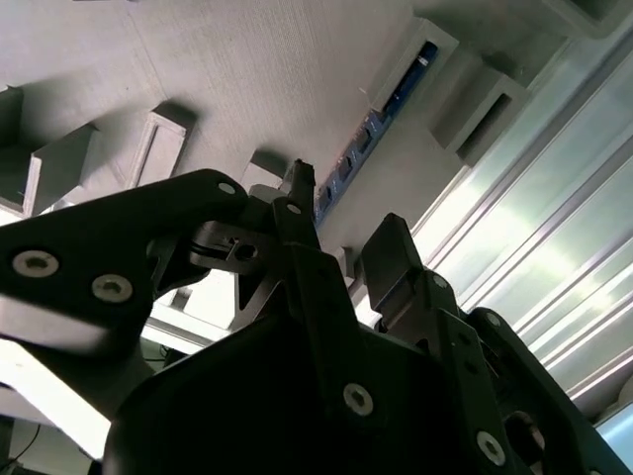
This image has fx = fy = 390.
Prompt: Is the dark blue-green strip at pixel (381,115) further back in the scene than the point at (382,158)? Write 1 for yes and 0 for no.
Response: 0

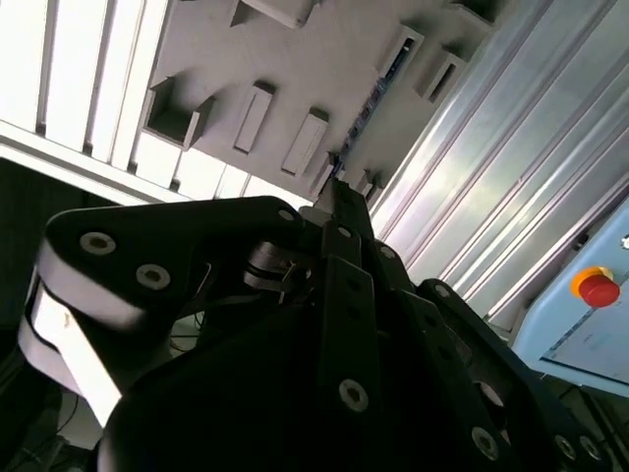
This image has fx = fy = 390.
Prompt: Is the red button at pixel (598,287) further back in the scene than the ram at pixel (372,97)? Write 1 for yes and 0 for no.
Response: 1

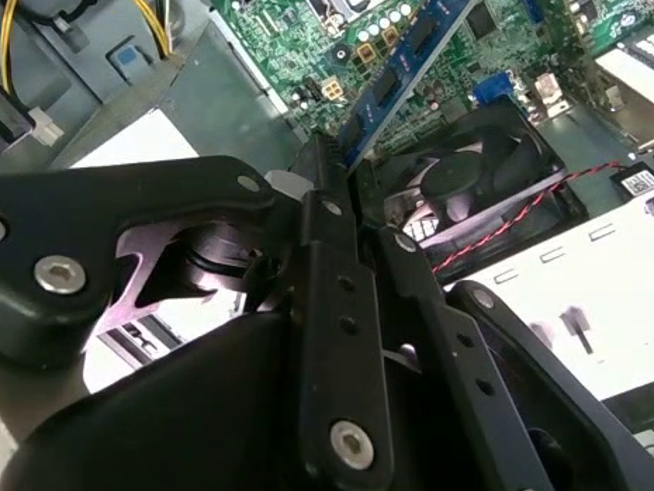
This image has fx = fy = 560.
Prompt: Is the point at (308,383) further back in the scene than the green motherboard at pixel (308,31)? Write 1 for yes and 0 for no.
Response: 0

